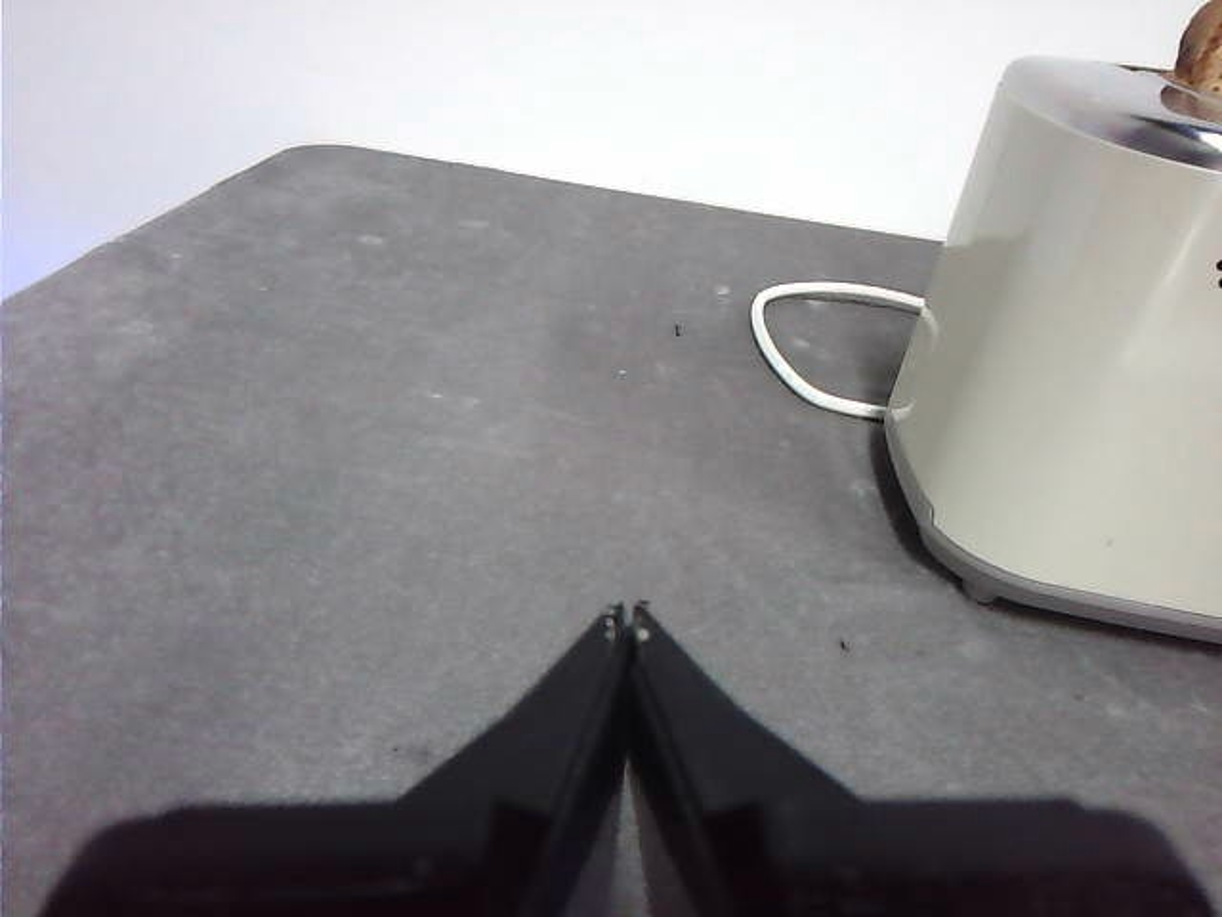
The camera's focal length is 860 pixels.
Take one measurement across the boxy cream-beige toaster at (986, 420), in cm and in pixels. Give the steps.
Actual size ~ 18.5 cm
Opposite edges: (986, 121), (986, 602)
Size in the image = 602 - 121 = 481 px
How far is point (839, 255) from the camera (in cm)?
67.0
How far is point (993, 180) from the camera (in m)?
0.318
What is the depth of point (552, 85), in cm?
70.4
